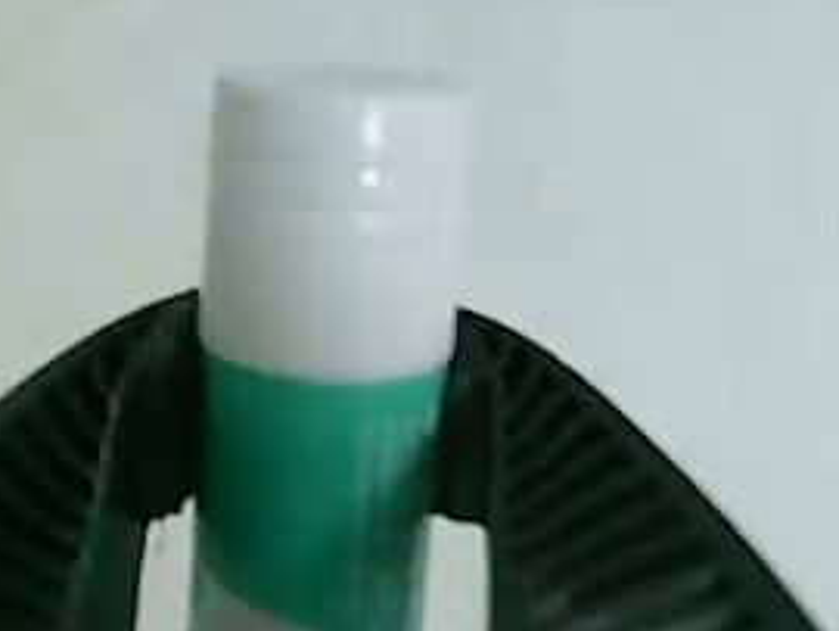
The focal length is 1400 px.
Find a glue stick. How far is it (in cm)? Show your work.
Pixel: (334, 206)
Edge pixels: (204, 458), (430, 475)
Size in pixels = √((430 − 204)² + (475 − 458)²) = 227 px
True size ≈ 2.0 cm
Distance from the camera = focal length × true size ÷ size in pixels = 1400 × 2.0 ÷ 227 = 12.3 cm
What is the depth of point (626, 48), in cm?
36.9
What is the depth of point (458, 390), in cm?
12.6
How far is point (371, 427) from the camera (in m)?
0.12
